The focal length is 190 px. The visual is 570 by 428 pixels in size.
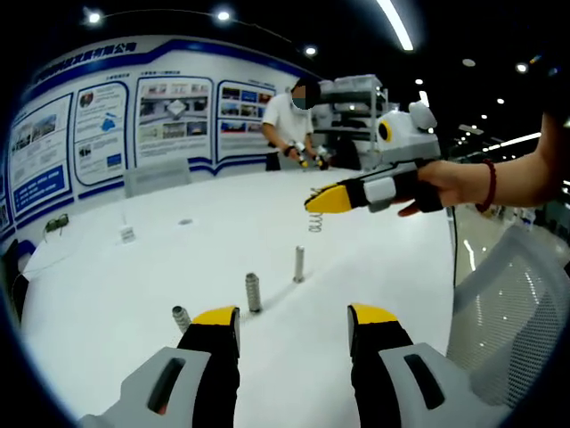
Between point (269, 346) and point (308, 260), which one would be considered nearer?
point (269, 346)

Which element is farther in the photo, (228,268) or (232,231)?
(232,231)

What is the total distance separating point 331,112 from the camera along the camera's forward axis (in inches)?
98.49

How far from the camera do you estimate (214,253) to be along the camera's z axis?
33.6 centimetres

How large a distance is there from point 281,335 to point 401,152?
0.815 feet

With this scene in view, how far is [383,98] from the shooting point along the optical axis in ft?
6.730

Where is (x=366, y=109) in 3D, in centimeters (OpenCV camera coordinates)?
(157.9, -225.7, 319.2)

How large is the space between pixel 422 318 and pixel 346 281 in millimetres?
136

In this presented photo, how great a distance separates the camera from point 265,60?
2.101 metres

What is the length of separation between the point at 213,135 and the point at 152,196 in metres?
1.621

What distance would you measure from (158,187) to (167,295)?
0.929 m

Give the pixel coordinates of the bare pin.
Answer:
[300, 264]

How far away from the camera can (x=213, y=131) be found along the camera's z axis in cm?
202.2

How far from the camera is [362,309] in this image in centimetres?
9.1

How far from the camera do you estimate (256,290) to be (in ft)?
0.661

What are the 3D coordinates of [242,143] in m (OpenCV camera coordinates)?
(-0.649, -1.040, 2.397)

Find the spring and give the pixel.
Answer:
(316, 222)

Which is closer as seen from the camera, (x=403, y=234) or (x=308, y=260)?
(x=308, y=260)

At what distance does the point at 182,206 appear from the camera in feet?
1.955
